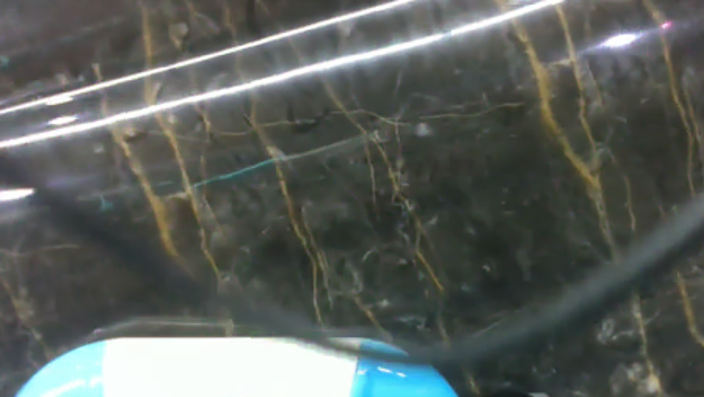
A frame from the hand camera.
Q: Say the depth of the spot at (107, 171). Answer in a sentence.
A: From the look of it, the spot at (107, 171) is 10.4 inches from the camera.
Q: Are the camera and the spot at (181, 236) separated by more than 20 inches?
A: nope
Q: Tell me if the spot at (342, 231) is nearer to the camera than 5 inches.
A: nope
